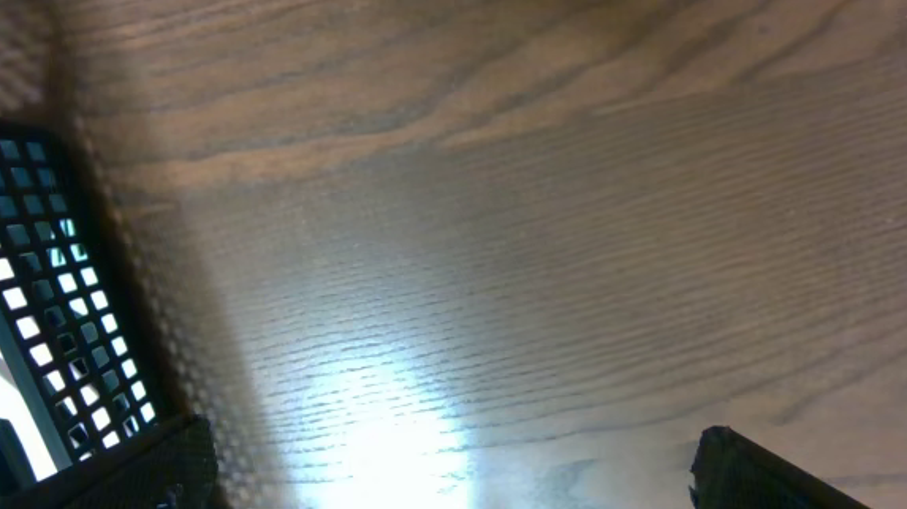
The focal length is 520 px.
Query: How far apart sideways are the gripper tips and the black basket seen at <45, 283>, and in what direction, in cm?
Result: That's 17.2 centimetres to the left.
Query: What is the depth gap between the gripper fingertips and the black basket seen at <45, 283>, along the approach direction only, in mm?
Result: 121 millimetres along the approach axis.
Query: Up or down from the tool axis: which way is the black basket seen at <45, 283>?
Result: It's down.
